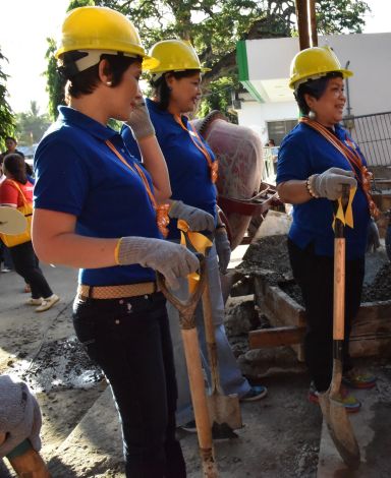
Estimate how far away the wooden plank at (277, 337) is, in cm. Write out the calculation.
Endpoints: (249, 340), (304, 334)
True span: about 34.4 cm
Span in the image = sqrt((304 - 249)^2 + (340 - 334)^2) = 55 px
Focal length: about 490 px
Distance from the camera = focal length * true span / span in the image = 490 * 34.4 / 55 = 306.5 cm
